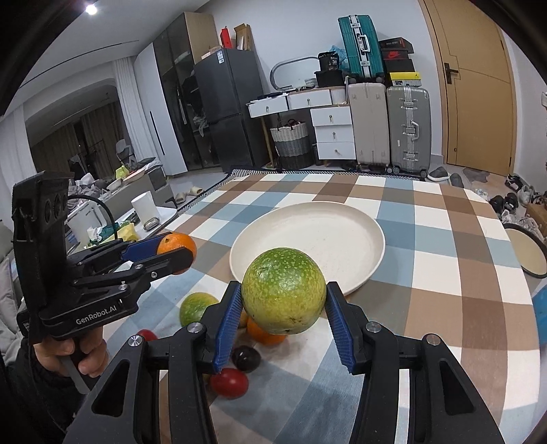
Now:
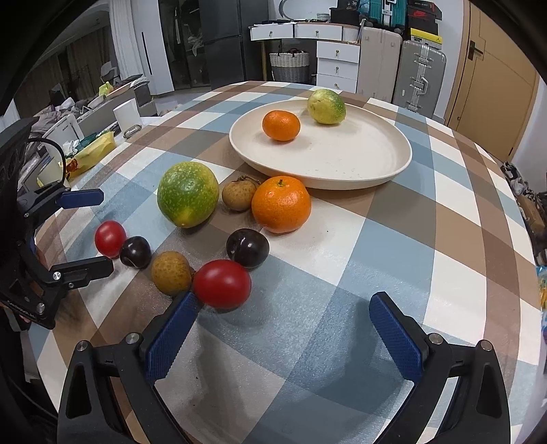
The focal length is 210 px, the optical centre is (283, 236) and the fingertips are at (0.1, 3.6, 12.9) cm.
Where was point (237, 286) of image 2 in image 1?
[238, 384]
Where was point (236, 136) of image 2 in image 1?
[235, 261]
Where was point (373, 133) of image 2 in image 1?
[355, 228]
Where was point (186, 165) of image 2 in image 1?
[197, 299]
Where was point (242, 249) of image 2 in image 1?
[240, 361]
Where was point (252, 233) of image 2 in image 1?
[248, 349]
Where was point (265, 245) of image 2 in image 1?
[257, 356]
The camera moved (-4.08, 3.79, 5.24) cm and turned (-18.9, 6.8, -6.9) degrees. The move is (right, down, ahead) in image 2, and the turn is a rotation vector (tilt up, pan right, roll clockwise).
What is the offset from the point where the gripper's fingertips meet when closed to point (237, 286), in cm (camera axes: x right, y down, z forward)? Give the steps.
Match in image 1: (238, 384)
Lens distortion: too large to triangulate
Depth ~ 10.4 cm
Right of the camera = (x - centre x) * depth / focal length = (237 - 283) * 10.4 / 210 = -2.3 cm
Down from the camera = (y - centre y) * depth / focal length = (286 - 236) * 10.4 / 210 = 2.5 cm
Offset = (right, down, depth) - fingertips = (-2.3, 2.5, 10.4) - (0.1, 3.6, 12.9) = (-2.4, -1.1, -2.5) cm
Between the fingers? maybe
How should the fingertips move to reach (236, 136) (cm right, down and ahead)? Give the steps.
Match in image 1: (235, 261)
Lens distortion: too large to triangulate
Depth ~ 20.1 cm
Right of the camera ~ -5.0 cm
Down from the camera ~ -10.7 cm
Offset = (right, down, depth) - fingertips = (-5.0, -10.7, 20.1) - (0.1, 3.6, 12.9) = (-5.1, -14.3, 7.2) cm
Between the fingers? no
